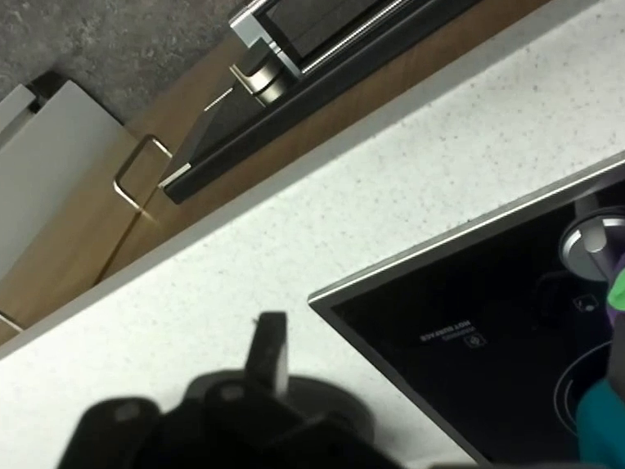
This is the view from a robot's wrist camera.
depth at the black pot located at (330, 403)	41.9 centimetres
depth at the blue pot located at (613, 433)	31.4 centimetres
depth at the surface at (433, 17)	38.9 centimetres
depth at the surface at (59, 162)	127.1 centimetres
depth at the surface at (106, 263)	57.1 centimetres
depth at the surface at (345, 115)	39.7 centimetres
